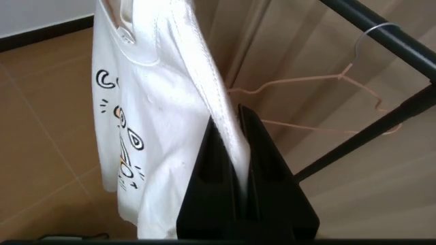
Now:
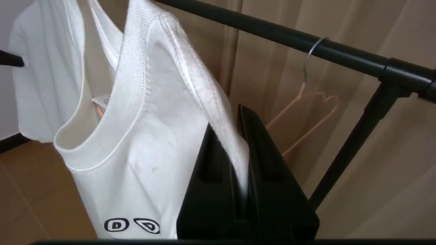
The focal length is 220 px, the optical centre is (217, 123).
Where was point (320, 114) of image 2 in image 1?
[336, 84]
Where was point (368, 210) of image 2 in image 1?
[347, 176]
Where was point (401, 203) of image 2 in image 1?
[378, 176]
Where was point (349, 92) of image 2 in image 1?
[373, 69]
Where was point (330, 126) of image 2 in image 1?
[342, 98]
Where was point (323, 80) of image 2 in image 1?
[353, 51]
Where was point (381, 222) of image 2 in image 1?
[354, 187]
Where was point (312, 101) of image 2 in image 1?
[333, 70]
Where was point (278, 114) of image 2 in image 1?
[294, 74]
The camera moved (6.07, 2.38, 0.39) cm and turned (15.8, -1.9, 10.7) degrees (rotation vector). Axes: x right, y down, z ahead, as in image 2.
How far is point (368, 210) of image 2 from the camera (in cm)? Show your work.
In image 1: (347, 176)
Lens distortion: small
Corrected for the turn = (347, 176) rotated by (-15.8, 1.9, -10.7) degrees = (385, 218)
Shift in x = 385 − 368 = 17 px
Pixels from centre = 385 − 217 = 168 px
Depth = (focal length × move right − pixels from centre × move ahead) ÷ shift = (220 × 6.07 − 168 × 0.39) ÷ 17 = (1335.4 − 65.52) ÷ 17 = 1269.88 ÷ 17 = 74.7 cm
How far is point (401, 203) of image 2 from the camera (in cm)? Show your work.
In image 1: (378, 176)
Lens distortion: small
Corrected for the turn = (378, 176) rotated by (-15.8, 1.9, -10.7) degrees = (420, 211)
Shift in x = 420 − 401 = 19 px
Pixels from centre = 420 − 217 = 203 px
Depth = (focal length × move right − pixels from centre × move ahead) ÷ shift = (220 × 6.07 − 203 × 0.39) ÷ 19 = (1335.4 − 79.17) ÷ 19 = 1256.23 ÷ 19 = 66.1 cm
